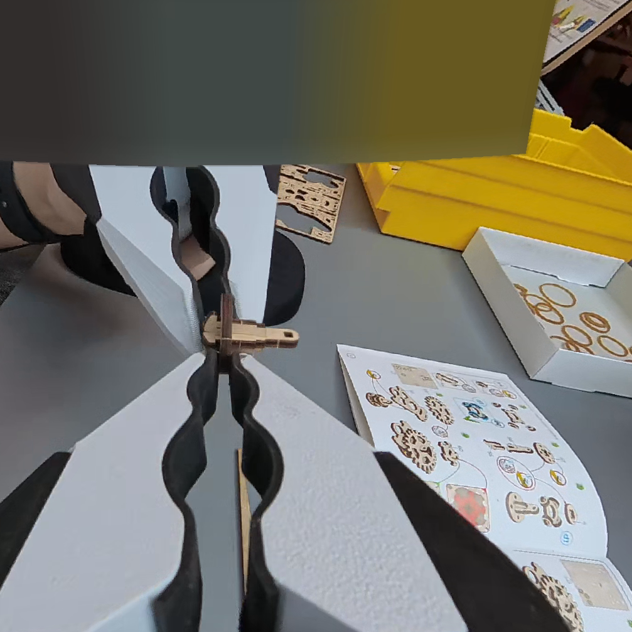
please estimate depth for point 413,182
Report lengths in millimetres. It's 517 mm away.
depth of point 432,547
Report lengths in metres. That's 0.076 m.
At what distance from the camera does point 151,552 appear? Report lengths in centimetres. Approximately 6.8 cm.
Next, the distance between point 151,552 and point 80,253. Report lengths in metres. Around 0.321 m, point to point.
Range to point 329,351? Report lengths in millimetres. About 373 mm from the camera.
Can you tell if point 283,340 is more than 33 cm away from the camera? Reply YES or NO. NO
